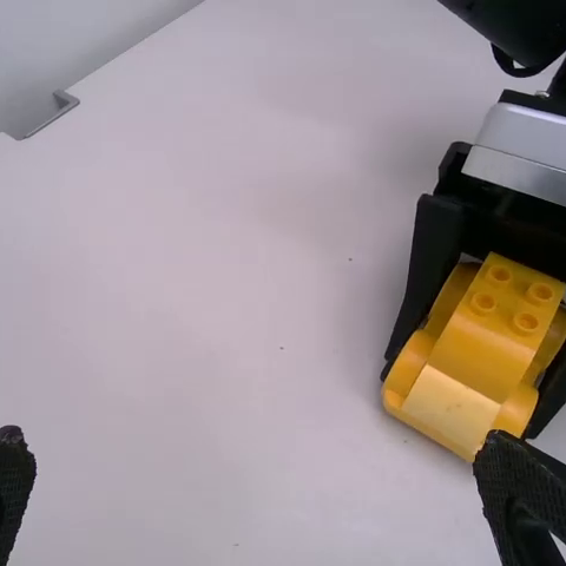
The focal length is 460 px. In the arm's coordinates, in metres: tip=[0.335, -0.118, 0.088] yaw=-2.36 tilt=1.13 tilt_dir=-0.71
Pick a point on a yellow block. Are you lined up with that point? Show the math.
Yellow block: pixel (487, 337)
Going straight down, the gripper lands at: (300, 551)
Offset right in the picture ≈ 0.082 m
Offset up in the picture ≈ 0.063 m
Picture right, in the arm's axes = (cos(yaw), sin(yaw)) = (cos(-2.36), sin(-2.36)) = (-0.710, -0.704)
Picture up, in the arm's axes = (-sin(yaw), cos(yaw)) = (0.704, -0.710)
Move = offset right · picture right + offset up · picture up = 0.082 · (-0.710, -0.704) + 0.063 · (0.704, -0.710) = (-0.014, -0.102) m
Goal = tip + move = (0.335, -0.118) + (-0.014, -0.102) = (0.321, -0.220) m
Distance to move = √((-0.014)² + (-0.102)²) = 0.103 m
Lined up (within 0.02 m)? 0.103 ≥ 0.02, so no
